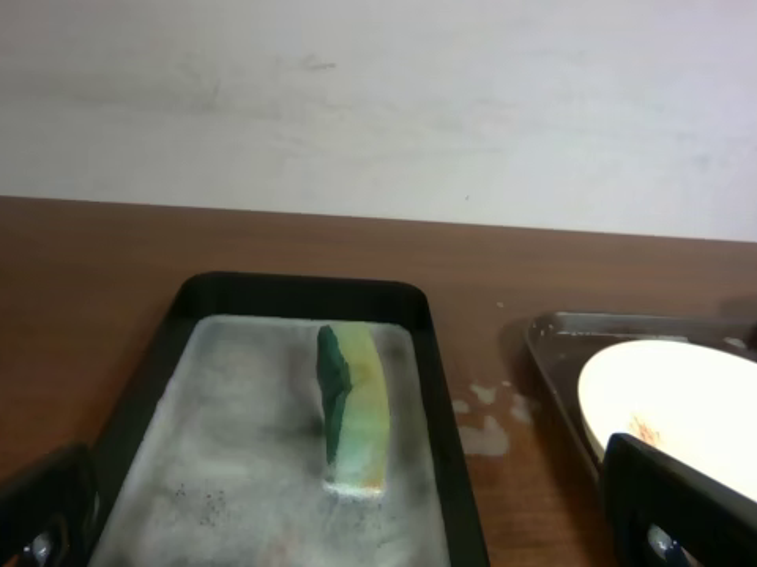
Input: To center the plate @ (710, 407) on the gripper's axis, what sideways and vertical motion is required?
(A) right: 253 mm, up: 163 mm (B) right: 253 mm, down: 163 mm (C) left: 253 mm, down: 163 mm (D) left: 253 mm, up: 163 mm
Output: (B) right: 253 mm, down: 163 mm
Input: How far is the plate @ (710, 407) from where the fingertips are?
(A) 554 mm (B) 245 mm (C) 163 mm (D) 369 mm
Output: (D) 369 mm
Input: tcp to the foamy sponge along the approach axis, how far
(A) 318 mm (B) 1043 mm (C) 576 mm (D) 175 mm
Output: (D) 175 mm
